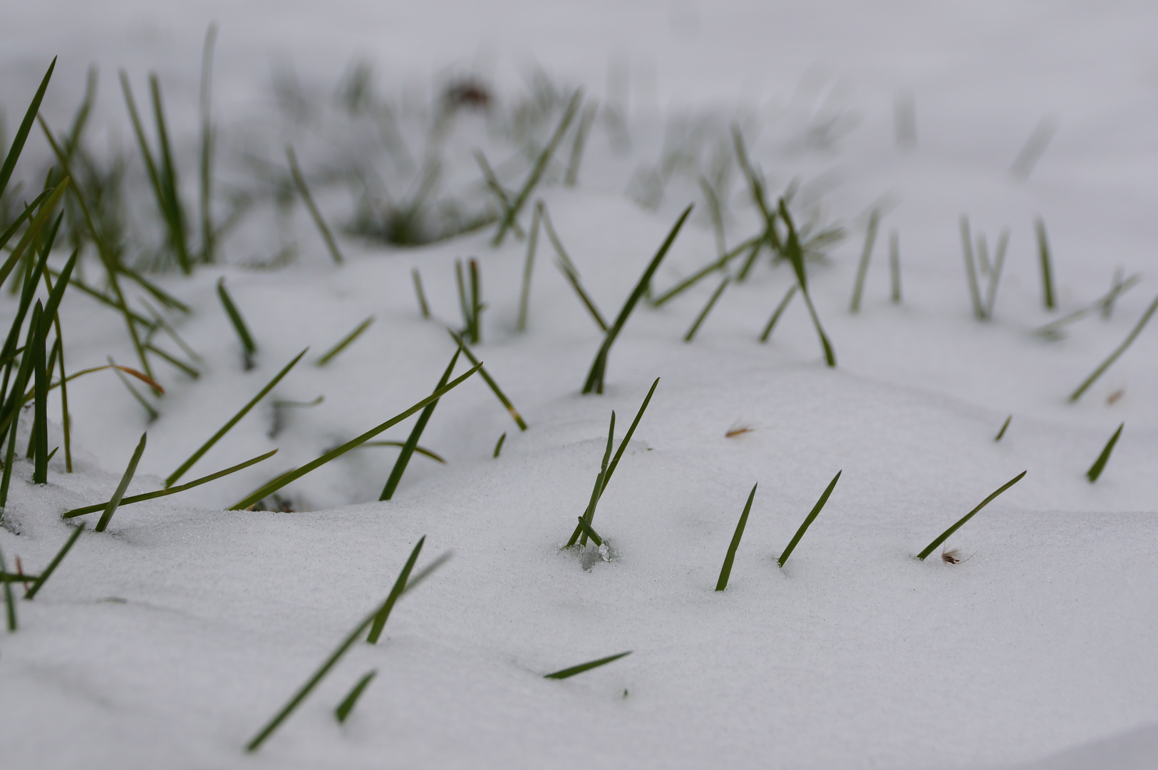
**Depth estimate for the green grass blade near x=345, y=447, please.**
7.8 in

